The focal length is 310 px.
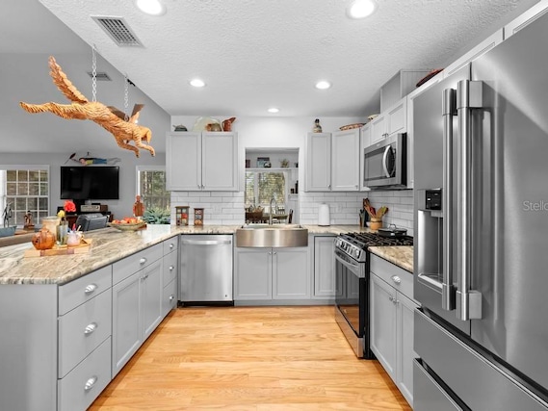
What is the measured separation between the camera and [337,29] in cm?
207

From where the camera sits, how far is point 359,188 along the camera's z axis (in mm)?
3755

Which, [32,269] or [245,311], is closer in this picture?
[32,269]

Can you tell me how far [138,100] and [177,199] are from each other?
250 cm

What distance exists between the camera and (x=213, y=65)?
265cm

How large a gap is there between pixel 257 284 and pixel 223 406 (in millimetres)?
1737

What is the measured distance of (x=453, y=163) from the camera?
3.20 feet

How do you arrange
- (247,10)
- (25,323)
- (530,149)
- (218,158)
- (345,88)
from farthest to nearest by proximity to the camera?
(218,158) > (345,88) > (247,10) > (25,323) > (530,149)

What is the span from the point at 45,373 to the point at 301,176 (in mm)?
3358

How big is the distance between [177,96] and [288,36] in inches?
68.3

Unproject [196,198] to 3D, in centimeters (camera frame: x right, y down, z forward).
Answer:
(-105, -9, 419)

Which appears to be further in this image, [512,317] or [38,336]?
[38,336]

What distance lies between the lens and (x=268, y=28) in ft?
6.77

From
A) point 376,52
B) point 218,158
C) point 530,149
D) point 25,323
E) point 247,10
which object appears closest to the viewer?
point 530,149

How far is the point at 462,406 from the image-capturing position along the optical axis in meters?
1.01

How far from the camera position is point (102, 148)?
25.7 ft

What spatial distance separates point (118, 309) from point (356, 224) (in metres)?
3.09

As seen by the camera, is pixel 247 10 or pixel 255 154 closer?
pixel 247 10

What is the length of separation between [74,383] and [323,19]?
99.1 inches

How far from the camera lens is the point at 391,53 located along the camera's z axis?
2416mm

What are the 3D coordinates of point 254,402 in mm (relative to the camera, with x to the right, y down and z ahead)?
(-118, 1208, 1883)

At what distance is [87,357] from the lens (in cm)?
169

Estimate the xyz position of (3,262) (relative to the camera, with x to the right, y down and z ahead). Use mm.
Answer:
(-1547, 325, 1747)
